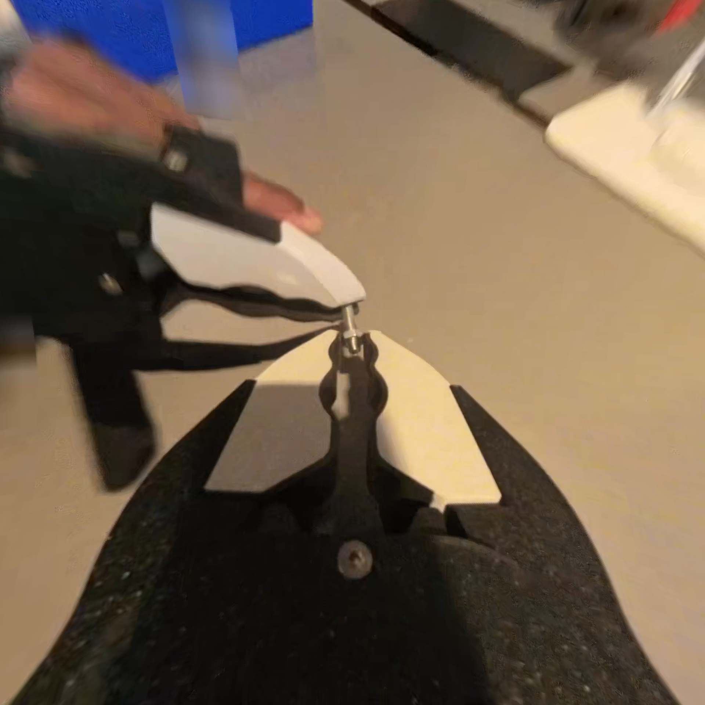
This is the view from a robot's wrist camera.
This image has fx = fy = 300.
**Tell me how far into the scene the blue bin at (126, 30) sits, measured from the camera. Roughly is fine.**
0.28 m

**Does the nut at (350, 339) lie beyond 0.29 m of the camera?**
No

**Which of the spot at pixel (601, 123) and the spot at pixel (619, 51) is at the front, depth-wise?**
The spot at pixel (601, 123)

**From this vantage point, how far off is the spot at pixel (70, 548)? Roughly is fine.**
0.15 m

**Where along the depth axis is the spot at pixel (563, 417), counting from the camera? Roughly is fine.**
0.17 m

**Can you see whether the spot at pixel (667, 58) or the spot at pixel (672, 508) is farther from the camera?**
The spot at pixel (667, 58)

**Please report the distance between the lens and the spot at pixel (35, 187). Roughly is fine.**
0.08 m

